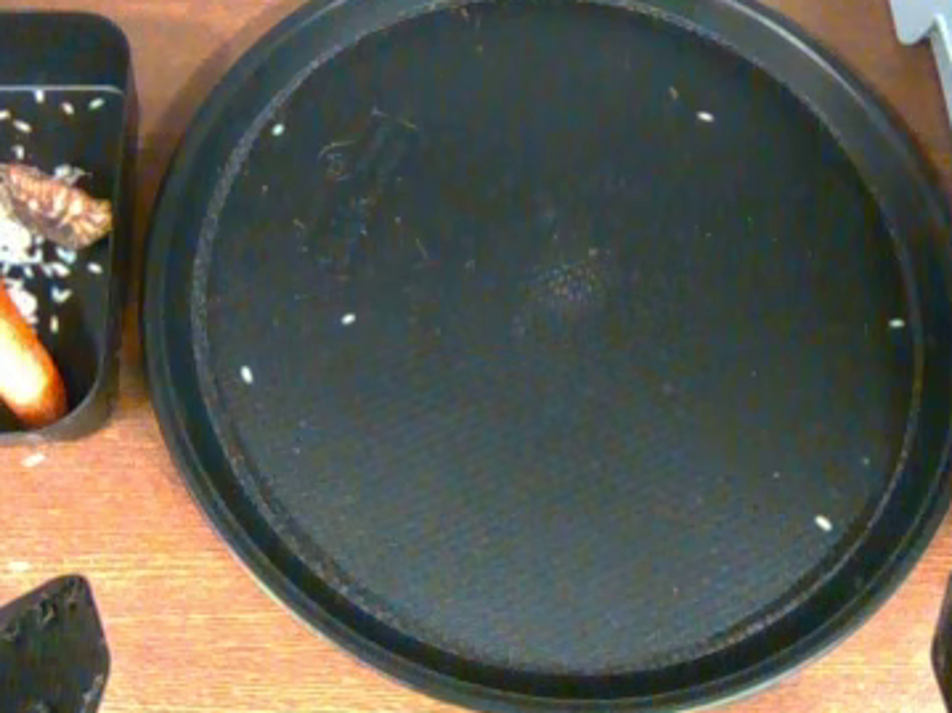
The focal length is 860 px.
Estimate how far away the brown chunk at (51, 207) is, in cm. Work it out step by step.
Actual size ≈ 4.8 cm
Edges: (1, 182), (107, 235)
Size in pixels = √((107 - 1)² + (235 - 182)²) = 119 px
Distance from the camera = focal length × actual size / size in pixels = 860 × 4.8 / 119 = 34.7 cm
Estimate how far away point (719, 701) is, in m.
0.322
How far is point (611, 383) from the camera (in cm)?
37.4
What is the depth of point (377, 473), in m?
0.347
